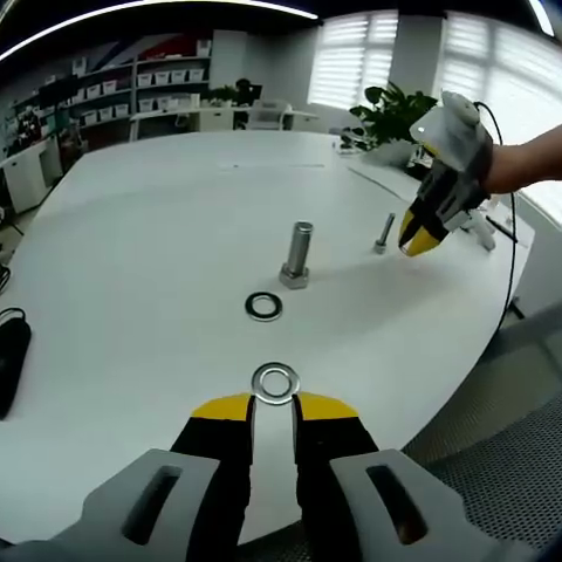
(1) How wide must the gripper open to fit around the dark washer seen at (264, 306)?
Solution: That'd be about 36 mm.
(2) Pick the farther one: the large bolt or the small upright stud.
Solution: I think the small upright stud.
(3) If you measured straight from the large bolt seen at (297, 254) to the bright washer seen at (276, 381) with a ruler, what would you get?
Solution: Close to 120 mm.
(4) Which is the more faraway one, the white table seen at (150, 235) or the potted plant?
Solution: The potted plant is the more distant one.
